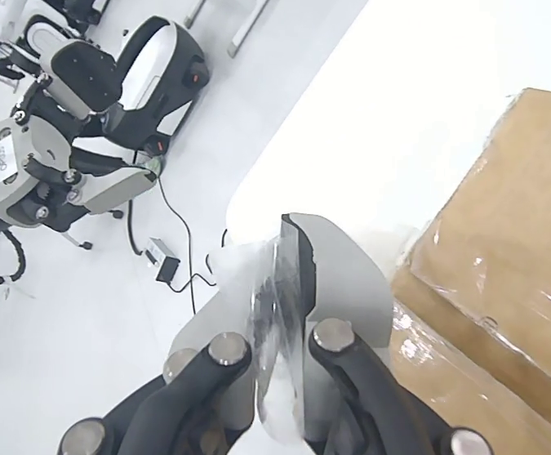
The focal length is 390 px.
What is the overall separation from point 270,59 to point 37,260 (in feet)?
8.81

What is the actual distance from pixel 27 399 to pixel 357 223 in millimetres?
3195

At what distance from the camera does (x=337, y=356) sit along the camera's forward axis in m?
0.08

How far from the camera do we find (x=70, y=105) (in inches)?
11.91

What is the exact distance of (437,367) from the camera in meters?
0.19

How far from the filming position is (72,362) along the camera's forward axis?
236.1 centimetres

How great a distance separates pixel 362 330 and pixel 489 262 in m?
0.12

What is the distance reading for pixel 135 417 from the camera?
0.07 metres

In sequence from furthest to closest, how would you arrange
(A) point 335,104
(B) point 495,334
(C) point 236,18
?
(C) point 236,18 → (A) point 335,104 → (B) point 495,334

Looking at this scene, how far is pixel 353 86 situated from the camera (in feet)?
1.68

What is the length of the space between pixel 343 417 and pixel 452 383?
131 millimetres

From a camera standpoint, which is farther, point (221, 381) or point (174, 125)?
point (174, 125)

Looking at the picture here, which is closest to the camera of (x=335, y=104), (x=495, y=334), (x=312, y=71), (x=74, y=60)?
(x=495, y=334)

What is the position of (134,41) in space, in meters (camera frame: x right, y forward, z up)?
(-0.722, 1.987, 0.940)

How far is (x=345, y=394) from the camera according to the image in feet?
0.25

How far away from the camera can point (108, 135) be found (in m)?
2.00

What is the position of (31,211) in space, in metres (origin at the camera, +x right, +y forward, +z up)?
(-0.158, 0.251, 0.011)

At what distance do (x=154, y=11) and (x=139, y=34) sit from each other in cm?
93.7

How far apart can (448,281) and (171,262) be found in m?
1.74

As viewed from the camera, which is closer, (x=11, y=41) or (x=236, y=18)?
(x=11, y=41)

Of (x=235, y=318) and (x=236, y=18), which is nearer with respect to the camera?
(x=235, y=318)

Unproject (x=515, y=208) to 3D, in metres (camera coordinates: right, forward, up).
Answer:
(0.116, 0.183, 0.010)

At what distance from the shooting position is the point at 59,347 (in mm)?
2542
